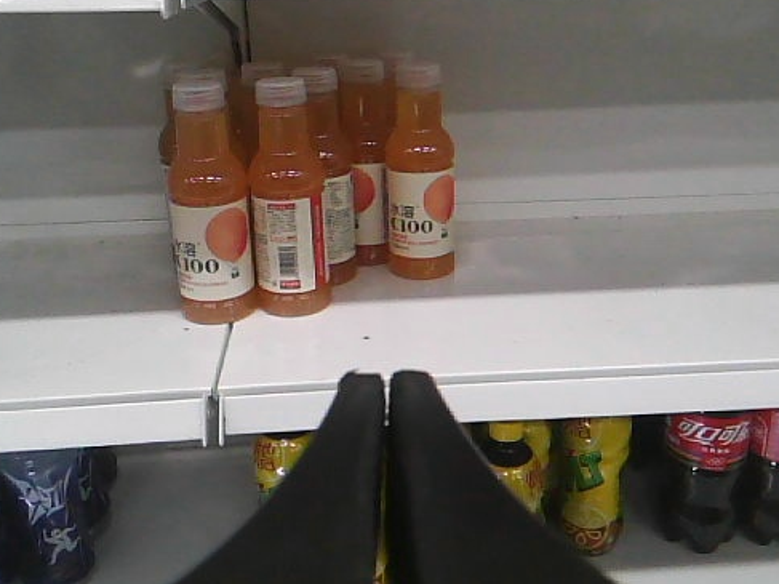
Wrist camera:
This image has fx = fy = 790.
Whats the length of the orange plastic juice bottles
Options: 352 millimeters | 203 millimeters
203 millimeters
What's the camera depth reading for the white metal shelf?
Options: 1158 millimeters | 315 millimeters | 605 millimeters
605 millimeters
The orange plastic juice bottles less wide than 150 millimeters?
Options: No | Yes
Yes
From this vantage point, how far off is the orange plastic juice bottles?
Options: 630 millimeters | 2060 millimeters | 1139 millimeters | 349 millimeters
630 millimeters
